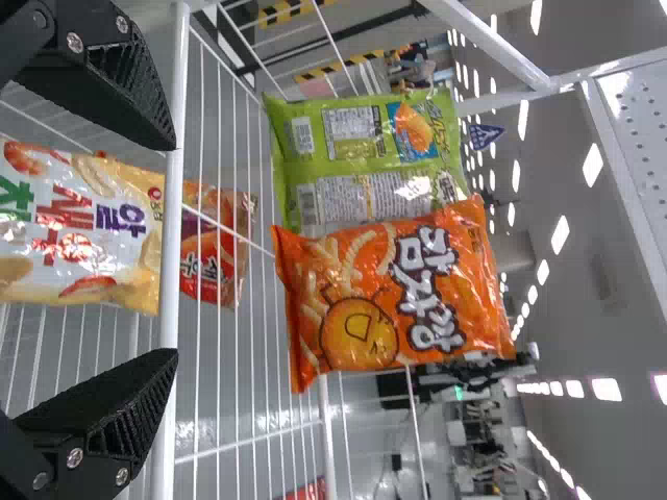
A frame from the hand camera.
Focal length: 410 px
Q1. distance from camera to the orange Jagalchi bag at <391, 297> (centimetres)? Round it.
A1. 40cm

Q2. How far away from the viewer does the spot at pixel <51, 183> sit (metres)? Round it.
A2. 0.41m

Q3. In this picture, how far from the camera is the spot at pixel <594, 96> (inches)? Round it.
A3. 18in

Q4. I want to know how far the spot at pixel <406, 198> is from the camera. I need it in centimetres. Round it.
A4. 46cm

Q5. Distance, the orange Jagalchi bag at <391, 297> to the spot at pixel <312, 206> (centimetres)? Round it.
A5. 13cm

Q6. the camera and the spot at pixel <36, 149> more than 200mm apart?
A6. Yes

